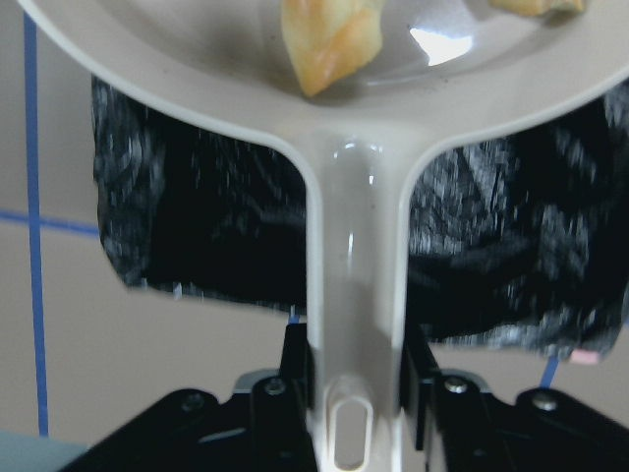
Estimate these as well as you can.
Which is closest to the camera between the point at (28, 48) and the point at (192, 428)?
point at (192, 428)
Give the depth of the point at (157, 383) relative to the camera. Give it in meters.
0.444
Say the depth of the point at (592, 308). Give it in meters.
0.302
When you look at this picture and think about how far things are from the camera, which would you say is nearer, the point at (588, 60) or the point at (201, 169)?
point at (588, 60)
